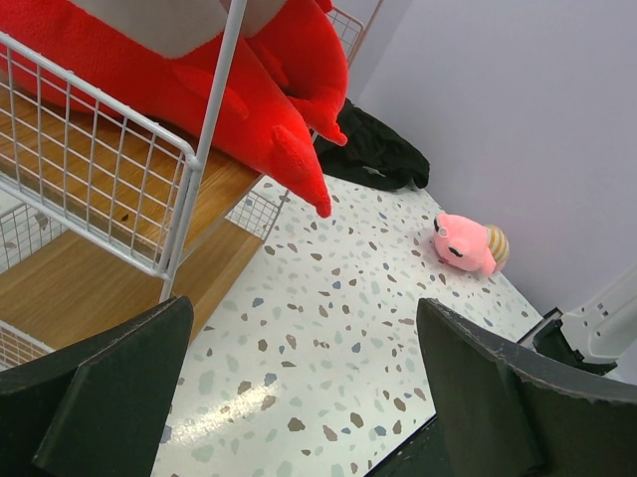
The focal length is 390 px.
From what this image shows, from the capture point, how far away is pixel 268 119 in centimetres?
22.9

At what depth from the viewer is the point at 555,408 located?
6.2 cm

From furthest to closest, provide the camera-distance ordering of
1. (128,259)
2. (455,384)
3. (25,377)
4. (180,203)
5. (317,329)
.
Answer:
(317,329)
(128,259)
(180,203)
(455,384)
(25,377)

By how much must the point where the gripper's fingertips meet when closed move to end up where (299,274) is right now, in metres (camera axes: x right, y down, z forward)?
(-0.029, 0.024, 0.418)

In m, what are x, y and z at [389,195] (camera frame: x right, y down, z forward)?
(0.140, -0.100, 0.838)

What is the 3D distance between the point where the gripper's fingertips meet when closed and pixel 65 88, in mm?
129

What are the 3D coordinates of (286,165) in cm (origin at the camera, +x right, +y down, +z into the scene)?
(-2.1, -4.2, 21.3)

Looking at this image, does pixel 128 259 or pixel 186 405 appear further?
pixel 186 405

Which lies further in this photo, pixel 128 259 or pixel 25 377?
pixel 128 259

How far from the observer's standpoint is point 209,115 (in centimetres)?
13.3

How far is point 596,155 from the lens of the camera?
711 millimetres

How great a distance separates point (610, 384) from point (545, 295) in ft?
2.816

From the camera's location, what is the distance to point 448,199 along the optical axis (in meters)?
0.948

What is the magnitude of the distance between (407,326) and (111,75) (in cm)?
51.2

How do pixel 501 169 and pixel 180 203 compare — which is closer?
pixel 180 203

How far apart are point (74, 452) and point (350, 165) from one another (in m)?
0.770

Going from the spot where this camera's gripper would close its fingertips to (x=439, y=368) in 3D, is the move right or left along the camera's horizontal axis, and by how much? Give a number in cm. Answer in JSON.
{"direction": "right", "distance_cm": 4.4}

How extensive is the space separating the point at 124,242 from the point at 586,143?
81.5cm

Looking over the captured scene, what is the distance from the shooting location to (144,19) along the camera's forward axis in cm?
18.4

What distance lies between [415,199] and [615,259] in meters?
0.397

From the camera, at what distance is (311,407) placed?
438 millimetres

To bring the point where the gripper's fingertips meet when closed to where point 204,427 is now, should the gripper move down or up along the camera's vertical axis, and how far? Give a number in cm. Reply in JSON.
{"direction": "down", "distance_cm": 15.7}

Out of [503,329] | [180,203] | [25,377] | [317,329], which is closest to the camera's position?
[25,377]

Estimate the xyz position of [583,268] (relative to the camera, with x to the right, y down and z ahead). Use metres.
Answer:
(0.510, 0.053, 0.756)

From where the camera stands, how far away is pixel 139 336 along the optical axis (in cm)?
10.5

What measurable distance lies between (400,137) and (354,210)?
0.308m

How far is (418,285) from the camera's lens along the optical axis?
2.204 ft
